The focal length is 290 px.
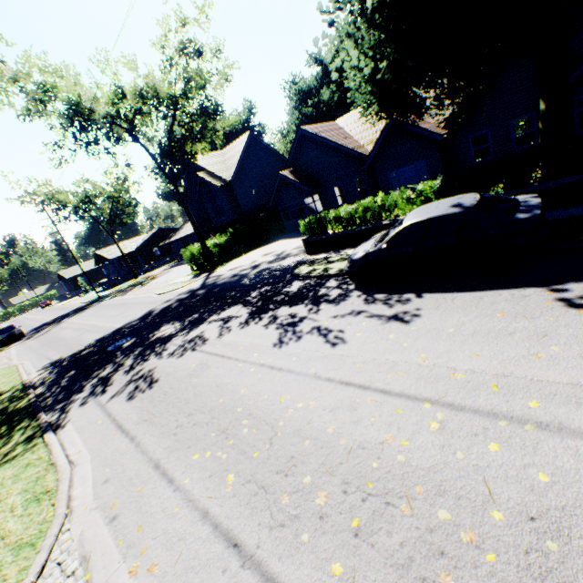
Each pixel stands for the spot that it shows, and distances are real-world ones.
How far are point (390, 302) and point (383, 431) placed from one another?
390cm

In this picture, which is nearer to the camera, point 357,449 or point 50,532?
point 357,449

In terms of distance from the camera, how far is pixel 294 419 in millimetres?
4699

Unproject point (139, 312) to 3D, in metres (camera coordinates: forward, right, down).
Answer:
(18.47, -9.61, 1.36)

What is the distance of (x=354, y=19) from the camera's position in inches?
357

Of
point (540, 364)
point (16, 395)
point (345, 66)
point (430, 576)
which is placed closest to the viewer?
point (430, 576)

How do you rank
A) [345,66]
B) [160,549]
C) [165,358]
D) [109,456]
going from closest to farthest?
[160,549] → [109,456] → [165,358] → [345,66]

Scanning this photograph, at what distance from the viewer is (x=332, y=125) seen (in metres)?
25.4

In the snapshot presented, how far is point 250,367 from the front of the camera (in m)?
6.81

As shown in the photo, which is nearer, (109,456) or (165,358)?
(109,456)

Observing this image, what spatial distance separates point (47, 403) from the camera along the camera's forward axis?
381 inches

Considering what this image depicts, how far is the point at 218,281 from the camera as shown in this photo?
18.4 meters

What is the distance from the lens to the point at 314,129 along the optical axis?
2333cm

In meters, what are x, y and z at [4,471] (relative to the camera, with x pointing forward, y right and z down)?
(6.40, -6.31, 3.95)

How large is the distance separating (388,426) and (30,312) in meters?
102

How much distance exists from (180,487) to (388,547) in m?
3.00

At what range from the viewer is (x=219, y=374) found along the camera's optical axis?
704cm

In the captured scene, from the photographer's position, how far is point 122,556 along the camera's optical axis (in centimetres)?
361

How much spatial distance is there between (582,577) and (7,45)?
28.3 m

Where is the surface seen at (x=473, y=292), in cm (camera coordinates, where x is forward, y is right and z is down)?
(626, 390, 3)

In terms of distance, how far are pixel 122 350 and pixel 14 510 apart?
7554 mm

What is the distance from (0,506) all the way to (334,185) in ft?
79.8

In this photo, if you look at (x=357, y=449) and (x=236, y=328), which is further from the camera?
(x=236, y=328)
